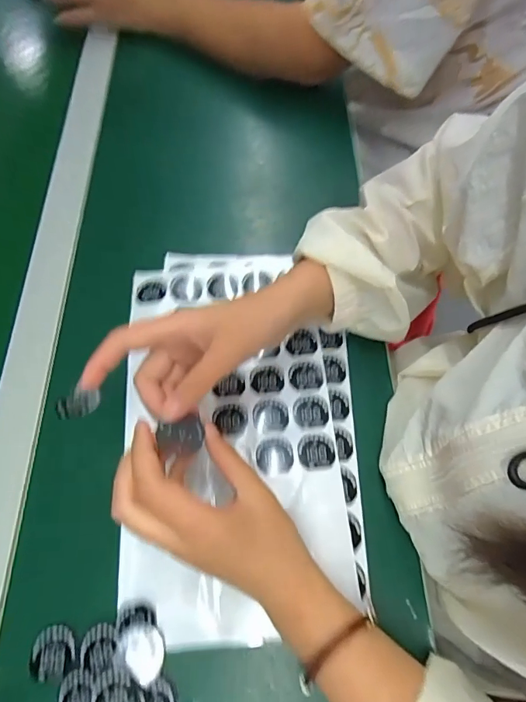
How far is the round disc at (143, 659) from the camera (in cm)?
28.9
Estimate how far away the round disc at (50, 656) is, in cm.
29.3
